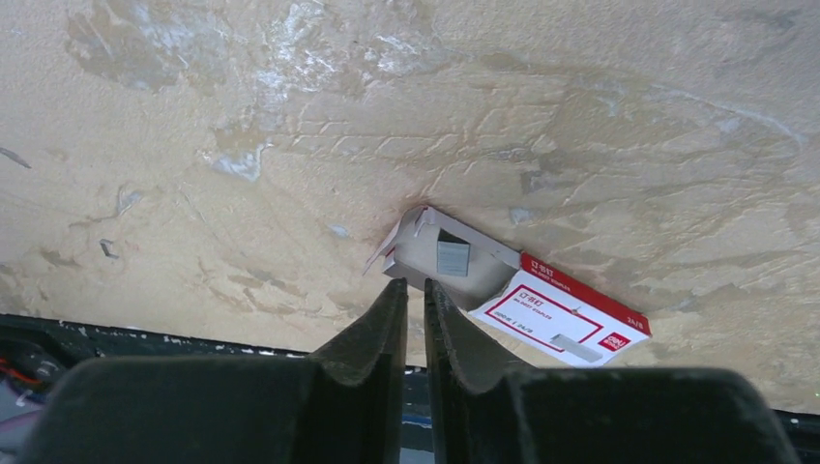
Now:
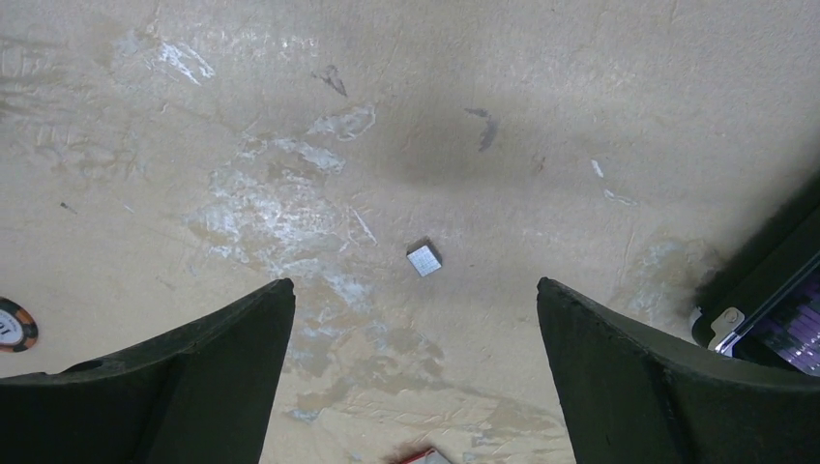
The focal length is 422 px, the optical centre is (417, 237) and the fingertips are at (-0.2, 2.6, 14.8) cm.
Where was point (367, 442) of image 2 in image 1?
[347, 203]
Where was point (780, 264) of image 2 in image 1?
out of view
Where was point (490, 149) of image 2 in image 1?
out of view
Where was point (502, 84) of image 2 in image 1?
out of view
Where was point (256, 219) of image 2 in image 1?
out of view
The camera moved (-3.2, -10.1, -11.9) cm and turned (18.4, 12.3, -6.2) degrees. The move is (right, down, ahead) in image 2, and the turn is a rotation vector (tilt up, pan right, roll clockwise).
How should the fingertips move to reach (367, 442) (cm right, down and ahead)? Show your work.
In image 1: (347, 203)
Lens distortion: small
Without the rotation = (347, 203) rotated by (-18.4, -12.3, 6.2) degrees = (242, 330)
Parallax in x = 242 - 367 = -125 px
Pixels from centre = 242 - 417 = -175 px
Depth = (focal length * move right - pixels from centre * move ahead) / parallax = (422 * (-3.2) - (-175) * (-11.9)) / (-125) = (-1350.4 - 2082.5) / (-125) = -3432.9 / (-125) = 27.5 cm
Right of the camera = (x - centre x) * depth / focal length = (367 - 417) * 27.5 / 422 = -3.3 cm
Down from the camera = (y - centre y) * depth / focal length = (442 - 237) * 27.5 / 422 = 13.4 cm
Offset = (right, down, depth) - fingertips = (-3.3, 13.4, 27.5) - (-0.2, 2.6, 14.8) = (-3.1, 10.8, 12.7) cm
Between the fingers? no
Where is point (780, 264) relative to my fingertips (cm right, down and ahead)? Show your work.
In image 1: out of view, so can't triangulate
Estimated depth ~ 18.1 cm
Right of the camera ~ 15.8 cm
Down from the camera ~ 1.2 cm
Offset = (right, down, depth) - fingertips = (15.8, 1.2, 18.1) - (-0.2, 2.6, 14.8) = (16.0, -1.4, 3.3) cm
Between the fingers? no
